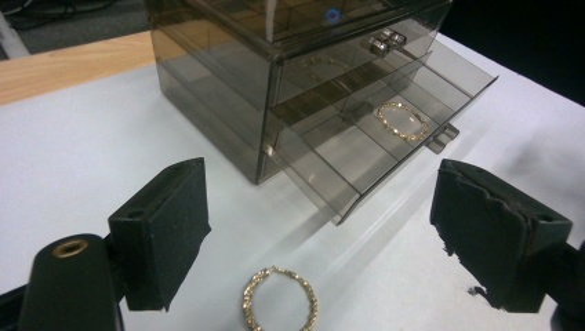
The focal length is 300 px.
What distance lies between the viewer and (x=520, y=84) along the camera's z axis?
0.41 meters

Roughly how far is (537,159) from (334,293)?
27.3 cm

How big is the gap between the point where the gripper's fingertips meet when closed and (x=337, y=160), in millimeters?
146

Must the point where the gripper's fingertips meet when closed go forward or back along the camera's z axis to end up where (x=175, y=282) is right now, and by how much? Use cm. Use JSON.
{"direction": "back", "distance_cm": 3.6}

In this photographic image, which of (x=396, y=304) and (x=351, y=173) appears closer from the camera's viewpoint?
(x=396, y=304)

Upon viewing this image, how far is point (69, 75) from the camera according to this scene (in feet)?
0.97

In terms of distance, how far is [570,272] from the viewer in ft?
0.20

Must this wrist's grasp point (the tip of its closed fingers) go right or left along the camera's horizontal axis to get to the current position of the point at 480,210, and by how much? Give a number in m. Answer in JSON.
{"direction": "right", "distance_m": 0.039}

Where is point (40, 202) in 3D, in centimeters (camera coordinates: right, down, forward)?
(-16.0, 2.3, 18.8)

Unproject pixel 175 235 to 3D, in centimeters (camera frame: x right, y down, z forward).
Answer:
(-3.0, 1.8, 7.7)

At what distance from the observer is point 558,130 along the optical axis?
1.148ft

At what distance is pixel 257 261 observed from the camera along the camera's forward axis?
18.9 centimetres

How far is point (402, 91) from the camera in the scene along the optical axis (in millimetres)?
337

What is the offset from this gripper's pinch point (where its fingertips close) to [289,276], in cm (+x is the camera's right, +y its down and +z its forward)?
(-1.2, 6.2, 7.3)

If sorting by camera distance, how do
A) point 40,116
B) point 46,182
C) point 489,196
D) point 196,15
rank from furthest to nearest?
1. point 40,116
2. point 46,182
3. point 196,15
4. point 489,196

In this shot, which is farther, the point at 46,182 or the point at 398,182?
the point at 398,182

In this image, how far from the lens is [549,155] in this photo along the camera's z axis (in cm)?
31.6

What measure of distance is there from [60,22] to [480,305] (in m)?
1.81

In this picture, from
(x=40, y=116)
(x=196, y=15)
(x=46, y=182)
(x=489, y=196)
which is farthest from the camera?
(x=40, y=116)

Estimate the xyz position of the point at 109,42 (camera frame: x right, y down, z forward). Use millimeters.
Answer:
(-211, -143, 343)

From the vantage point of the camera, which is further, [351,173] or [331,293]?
[351,173]

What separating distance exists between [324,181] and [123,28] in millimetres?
1641

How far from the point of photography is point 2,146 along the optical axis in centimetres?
20.9

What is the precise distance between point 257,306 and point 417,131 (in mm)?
226

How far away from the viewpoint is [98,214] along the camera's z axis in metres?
0.19

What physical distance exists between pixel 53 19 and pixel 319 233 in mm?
1748

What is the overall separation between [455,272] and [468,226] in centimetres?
15.5
